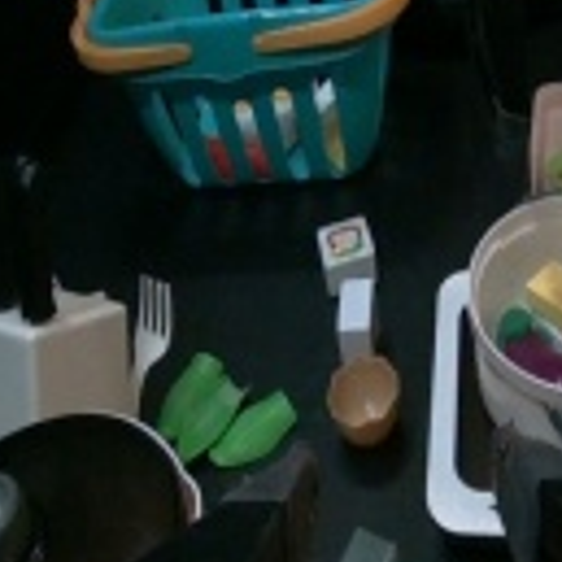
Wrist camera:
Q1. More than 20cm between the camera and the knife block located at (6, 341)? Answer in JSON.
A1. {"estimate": true}

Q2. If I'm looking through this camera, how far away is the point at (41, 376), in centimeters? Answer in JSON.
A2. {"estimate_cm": 37.8}

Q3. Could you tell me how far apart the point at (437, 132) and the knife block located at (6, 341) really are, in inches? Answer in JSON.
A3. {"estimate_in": 15.3}

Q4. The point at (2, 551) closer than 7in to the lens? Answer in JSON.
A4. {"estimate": false}

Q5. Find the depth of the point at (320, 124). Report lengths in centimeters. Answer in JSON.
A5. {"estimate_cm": 56.5}

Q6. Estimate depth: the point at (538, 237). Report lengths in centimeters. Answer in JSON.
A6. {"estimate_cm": 40.4}

